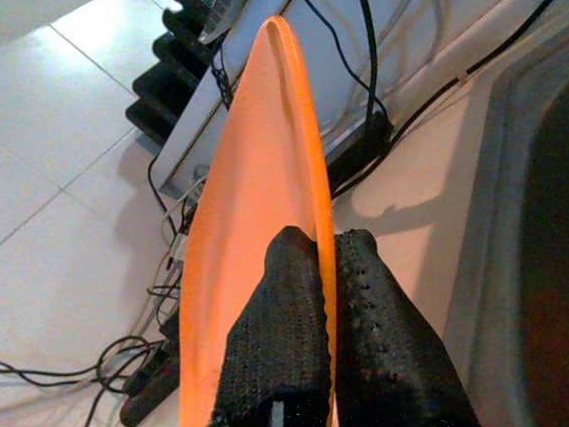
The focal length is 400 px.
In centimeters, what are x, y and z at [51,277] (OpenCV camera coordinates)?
(-41.7, 11.4, 71.3)

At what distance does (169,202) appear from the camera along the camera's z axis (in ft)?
2.864

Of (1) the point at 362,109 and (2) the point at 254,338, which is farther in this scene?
(1) the point at 362,109

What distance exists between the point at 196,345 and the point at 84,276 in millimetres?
564

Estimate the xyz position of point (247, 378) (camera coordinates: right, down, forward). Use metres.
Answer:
(-0.005, 0.024, 0.058)

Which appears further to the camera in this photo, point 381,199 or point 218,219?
point 381,199

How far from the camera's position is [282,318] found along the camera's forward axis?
63 millimetres

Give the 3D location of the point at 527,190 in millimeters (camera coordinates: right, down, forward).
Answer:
(153, -14, 244)

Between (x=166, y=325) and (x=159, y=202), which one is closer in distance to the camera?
(x=166, y=325)

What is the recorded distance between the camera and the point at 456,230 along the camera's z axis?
26.6 cm

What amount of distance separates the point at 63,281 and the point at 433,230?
676 mm

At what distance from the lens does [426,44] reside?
0.431 m

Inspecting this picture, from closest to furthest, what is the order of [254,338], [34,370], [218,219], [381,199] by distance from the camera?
[254,338] < [218,219] < [381,199] < [34,370]

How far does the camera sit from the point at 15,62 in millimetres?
816

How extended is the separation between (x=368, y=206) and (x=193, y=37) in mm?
413

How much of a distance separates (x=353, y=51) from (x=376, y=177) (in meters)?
0.148

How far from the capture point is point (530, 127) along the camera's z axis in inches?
10.92

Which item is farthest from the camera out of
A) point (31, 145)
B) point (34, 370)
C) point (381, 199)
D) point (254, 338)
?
point (31, 145)

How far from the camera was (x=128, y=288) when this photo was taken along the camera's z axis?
77.8 cm

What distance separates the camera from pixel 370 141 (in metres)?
0.491

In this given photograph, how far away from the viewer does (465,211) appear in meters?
0.272

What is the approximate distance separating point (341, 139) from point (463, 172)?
266mm
